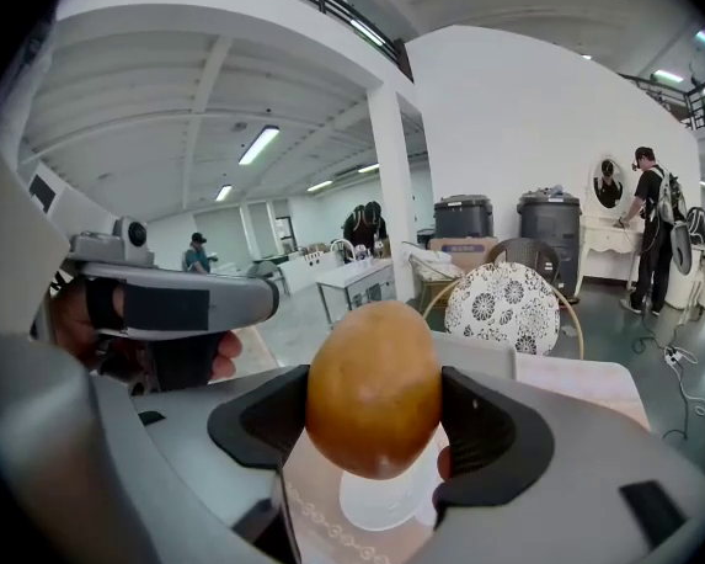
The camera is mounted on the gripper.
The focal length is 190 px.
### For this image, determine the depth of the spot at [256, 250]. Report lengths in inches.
about 212.5 in

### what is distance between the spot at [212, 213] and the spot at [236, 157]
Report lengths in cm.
about 261.0 cm

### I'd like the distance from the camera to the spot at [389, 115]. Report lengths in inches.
about 53.7 in

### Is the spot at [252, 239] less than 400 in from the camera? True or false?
true

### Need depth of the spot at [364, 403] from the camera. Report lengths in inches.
about 2.4 in

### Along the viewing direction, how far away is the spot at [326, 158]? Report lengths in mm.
about 3825 mm

